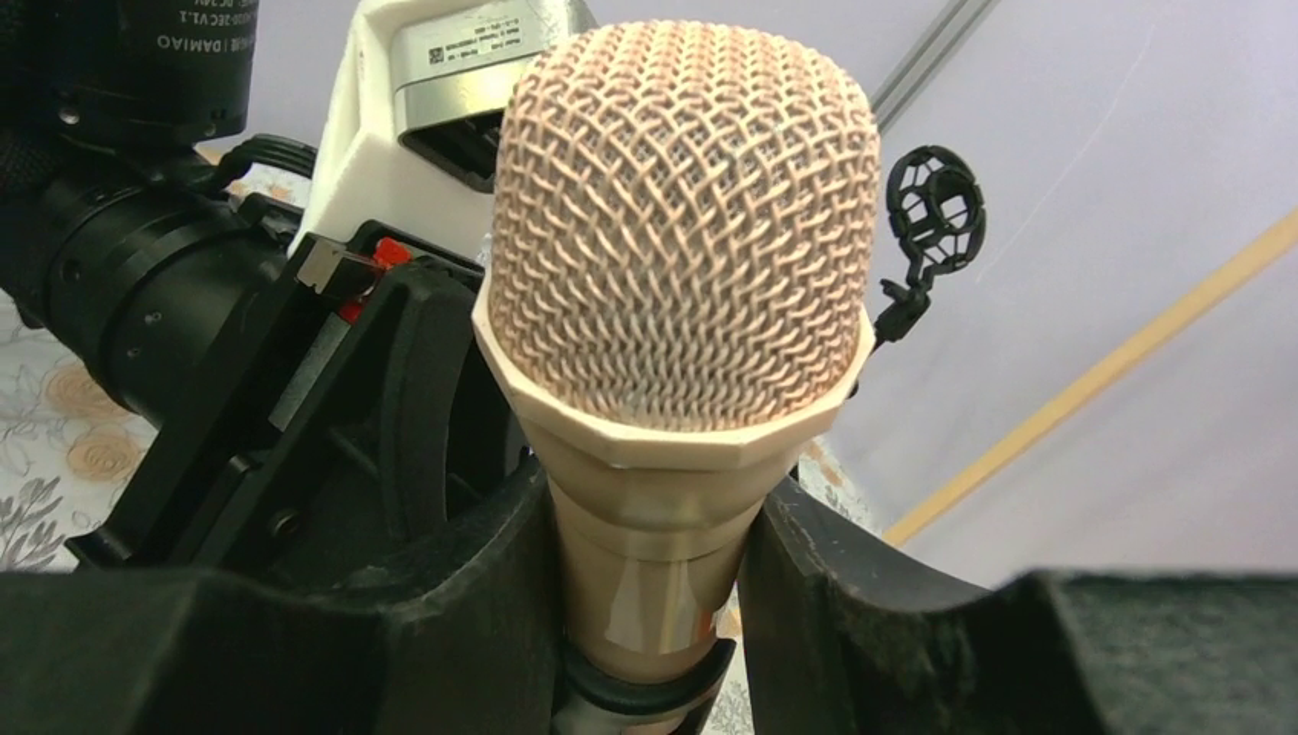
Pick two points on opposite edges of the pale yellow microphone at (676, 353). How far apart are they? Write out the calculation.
Real size ≈ 4.6 cm
Endpoints: (474, 323), (855, 380)
Size in the image = √((855 - 474)² + (380 - 323)²) = 385 px
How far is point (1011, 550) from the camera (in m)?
0.622
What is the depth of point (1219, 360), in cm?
52.2
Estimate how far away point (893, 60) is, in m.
0.738
